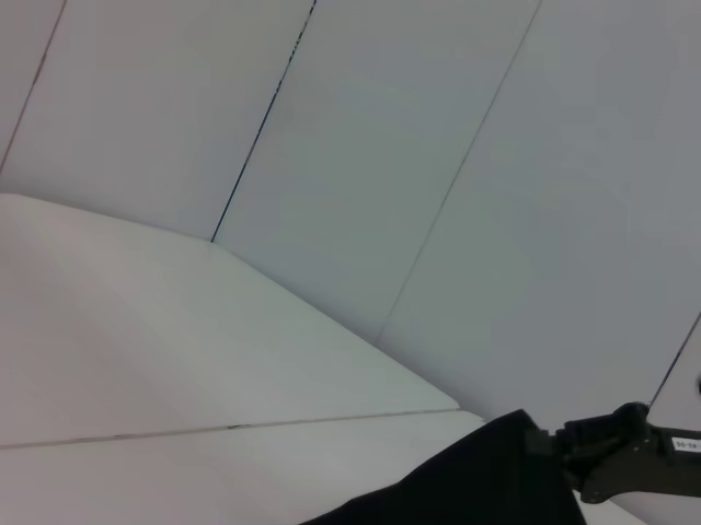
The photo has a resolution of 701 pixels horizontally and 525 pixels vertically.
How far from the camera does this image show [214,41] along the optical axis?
3.436 ft

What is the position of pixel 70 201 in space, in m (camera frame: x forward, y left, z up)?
(0.988, 0.400, 0.095)

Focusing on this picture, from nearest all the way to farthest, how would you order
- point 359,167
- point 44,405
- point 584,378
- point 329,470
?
1. point 44,405
2. point 329,470
3. point 584,378
4. point 359,167

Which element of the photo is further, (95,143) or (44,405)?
(95,143)

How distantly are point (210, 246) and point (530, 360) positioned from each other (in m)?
0.56

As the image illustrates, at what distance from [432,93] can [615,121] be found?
0.27 m

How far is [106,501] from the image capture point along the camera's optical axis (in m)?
0.38

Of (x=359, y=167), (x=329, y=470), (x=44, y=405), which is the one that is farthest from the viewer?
(x=359, y=167)

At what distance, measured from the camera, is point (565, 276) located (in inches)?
35.28

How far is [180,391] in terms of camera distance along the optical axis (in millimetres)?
559

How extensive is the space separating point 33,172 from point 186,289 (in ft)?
0.98

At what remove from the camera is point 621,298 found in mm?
859

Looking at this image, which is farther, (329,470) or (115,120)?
(115,120)

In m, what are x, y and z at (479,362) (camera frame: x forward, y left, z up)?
(0.937, -0.190, -0.135)

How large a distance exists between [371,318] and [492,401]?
221 millimetres

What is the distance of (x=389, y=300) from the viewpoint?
3.347ft

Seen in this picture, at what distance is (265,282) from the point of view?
1.08 m

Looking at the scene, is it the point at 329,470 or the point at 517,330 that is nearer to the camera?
the point at 329,470

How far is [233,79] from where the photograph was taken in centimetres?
109.5

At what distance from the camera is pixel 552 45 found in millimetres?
948

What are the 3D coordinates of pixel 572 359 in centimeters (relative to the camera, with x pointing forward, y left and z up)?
(87.7, -29.9, -12.1)

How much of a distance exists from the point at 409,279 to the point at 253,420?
487 mm

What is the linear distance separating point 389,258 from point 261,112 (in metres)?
0.35
